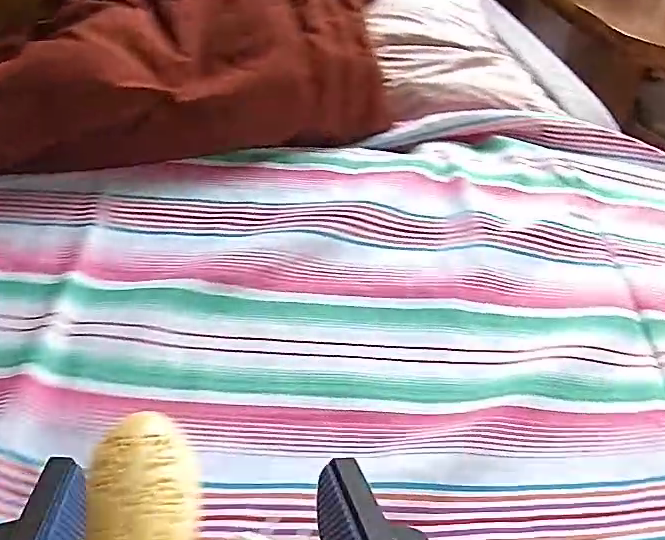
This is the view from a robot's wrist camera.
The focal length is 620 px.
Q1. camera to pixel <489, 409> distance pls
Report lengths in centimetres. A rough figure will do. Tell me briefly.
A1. The distance between the lens and pixel <489, 409> is 27cm.

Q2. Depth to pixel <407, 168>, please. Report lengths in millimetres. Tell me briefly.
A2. The range from the camera to pixel <407, 168> is 405mm.

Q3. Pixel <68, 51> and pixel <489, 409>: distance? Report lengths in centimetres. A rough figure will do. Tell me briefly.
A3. Straight-line distance, pixel <68, 51> to pixel <489, 409>: 32cm.

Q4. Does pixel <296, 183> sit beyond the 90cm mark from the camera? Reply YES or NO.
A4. NO.

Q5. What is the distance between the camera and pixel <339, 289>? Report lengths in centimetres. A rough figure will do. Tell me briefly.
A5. Pixel <339, 289> lies at roughly 32cm from the camera.

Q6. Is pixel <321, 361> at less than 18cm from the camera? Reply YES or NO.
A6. NO.

